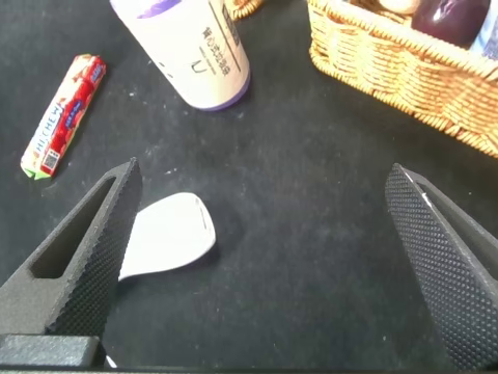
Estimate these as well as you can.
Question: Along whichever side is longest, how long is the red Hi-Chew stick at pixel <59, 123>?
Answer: 132 mm.

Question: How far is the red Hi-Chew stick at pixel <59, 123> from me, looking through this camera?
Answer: 314 mm.

